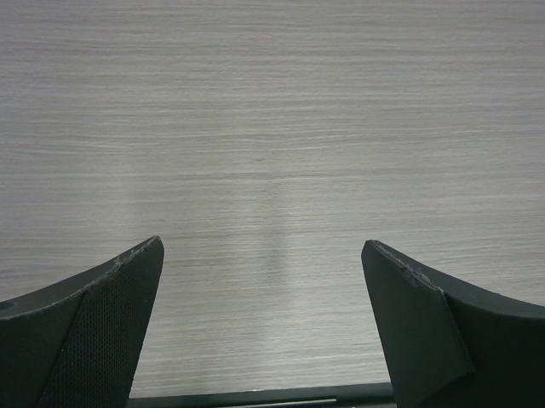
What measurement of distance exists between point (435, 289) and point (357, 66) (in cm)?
38.1

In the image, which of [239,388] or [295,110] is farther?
[295,110]

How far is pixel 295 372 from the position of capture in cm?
34.5

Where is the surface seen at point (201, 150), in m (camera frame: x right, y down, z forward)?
(-0.081, -0.063, 0.379)

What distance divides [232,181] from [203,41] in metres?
0.18

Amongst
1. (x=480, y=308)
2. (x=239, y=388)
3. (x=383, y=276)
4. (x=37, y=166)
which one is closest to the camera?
(x=480, y=308)

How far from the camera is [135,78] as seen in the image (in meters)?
0.39

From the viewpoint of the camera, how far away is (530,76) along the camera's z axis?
42.6 cm

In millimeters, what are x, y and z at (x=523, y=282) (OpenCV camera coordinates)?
(287, 88, 379)

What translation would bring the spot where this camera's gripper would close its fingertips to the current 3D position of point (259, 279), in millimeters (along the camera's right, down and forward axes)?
(-12, 61, 210)

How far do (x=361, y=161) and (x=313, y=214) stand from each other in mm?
86

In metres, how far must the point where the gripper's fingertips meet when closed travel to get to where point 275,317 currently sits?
0.23

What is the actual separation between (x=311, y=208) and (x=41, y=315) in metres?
0.32

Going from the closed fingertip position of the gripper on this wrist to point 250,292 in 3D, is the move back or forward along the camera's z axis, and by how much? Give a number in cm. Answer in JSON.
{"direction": "forward", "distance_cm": 20.7}

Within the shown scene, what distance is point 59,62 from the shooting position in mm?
385

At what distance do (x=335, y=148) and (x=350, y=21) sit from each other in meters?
0.17

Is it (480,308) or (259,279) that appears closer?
(480,308)

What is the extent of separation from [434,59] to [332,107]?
0.15 metres

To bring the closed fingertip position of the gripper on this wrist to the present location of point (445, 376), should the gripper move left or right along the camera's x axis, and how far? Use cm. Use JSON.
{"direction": "right", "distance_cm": 4.7}

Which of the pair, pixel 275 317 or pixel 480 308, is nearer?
pixel 480 308

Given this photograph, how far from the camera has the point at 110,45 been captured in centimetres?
39.3

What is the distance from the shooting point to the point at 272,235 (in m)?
0.37

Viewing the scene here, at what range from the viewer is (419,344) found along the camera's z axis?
3.83 inches

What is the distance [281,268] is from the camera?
14.28 inches

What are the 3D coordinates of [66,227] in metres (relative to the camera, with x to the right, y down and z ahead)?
(-0.221, 0.023, 0.354)

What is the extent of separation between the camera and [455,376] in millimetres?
79

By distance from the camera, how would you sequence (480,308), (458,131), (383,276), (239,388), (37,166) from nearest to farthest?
(480,308) → (383,276) → (239,388) → (37,166) → (458,131)
